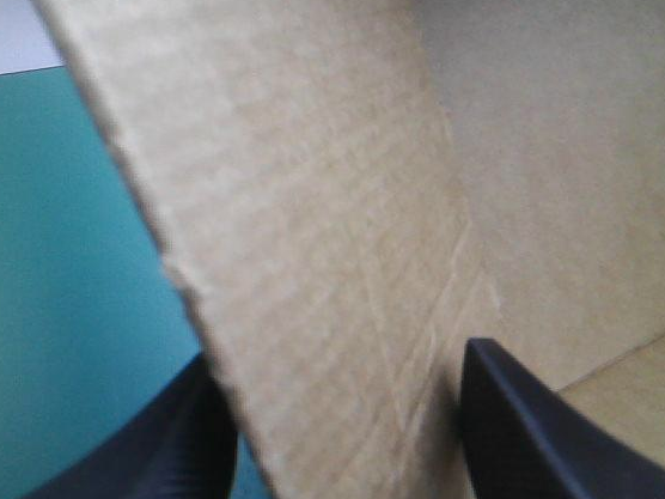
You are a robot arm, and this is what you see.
the point at (453, 98) z distance from camera	7.0 inches
depth to the point at (34, 277)	17.5 inches
farther from camera (the point at (41, 290) vs the point at (398, 436))	The point at (41, 290)
the point at (584, 455) camera range	3.0 inches
the point at (541, 215) camera distance	7.5 inches
